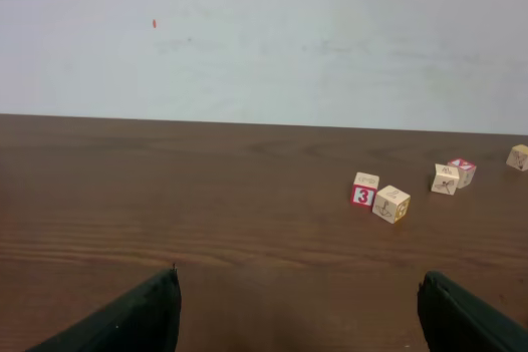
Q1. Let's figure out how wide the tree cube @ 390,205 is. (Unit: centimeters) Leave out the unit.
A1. 3.9

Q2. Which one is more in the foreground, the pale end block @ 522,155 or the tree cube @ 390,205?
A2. tree cube

